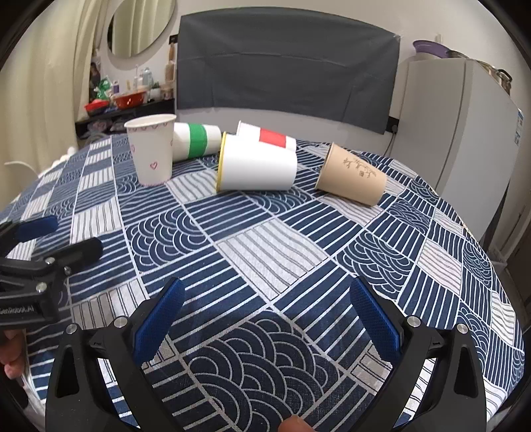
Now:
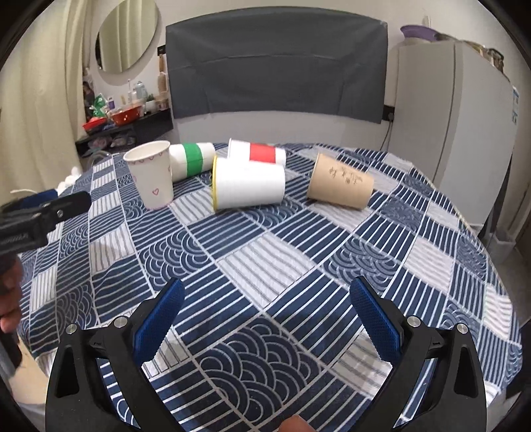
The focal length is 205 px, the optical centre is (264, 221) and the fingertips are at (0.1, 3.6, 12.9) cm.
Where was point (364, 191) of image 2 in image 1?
[377, 186]
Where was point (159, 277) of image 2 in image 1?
[147, 256]
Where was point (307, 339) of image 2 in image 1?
[323, 339]
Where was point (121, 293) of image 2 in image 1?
[101, 270]
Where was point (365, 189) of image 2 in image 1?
[378, 184]
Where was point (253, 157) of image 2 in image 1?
[263, 139]
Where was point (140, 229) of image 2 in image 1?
[131, 204]
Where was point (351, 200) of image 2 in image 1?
[363, 195]
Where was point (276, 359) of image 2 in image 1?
[287, 361]
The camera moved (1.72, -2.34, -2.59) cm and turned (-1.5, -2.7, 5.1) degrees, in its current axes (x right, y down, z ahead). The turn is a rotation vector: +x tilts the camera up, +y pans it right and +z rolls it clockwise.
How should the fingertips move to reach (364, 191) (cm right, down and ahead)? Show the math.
Match in image 1: (377, 186)
Lens distortion: too large to triangulate
Estimated depth ≈ 24.6 cm
Right of the camera ≈ 13.2 cm
Down from the camera ≈ -4.0 cm
Offset = (right, down, depth) - fingertips = (13.2, -4.0, 24.6) - (0.1, 3.6, 12.9) = (13.1, -7.6, 11.7) cm
Would the fingertips close on that exact spot? no
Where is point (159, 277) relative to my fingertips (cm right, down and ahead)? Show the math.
Match in image 1: (147, 256)
Lens distortion: too large to triangulate
Estimated depth ≈ 18.9 cm
Right of the camera ≈ -11.0 cm
Down from the camera ≈ 5.9 cm
Offset = (right, down, depth) - fingertips = (-11.0, 5.9, 18.9) - (0.1, 3.6, 12.9) = (-11.1, 2.3, 6.0) cm
Would the fingertips close on that exact spot? no
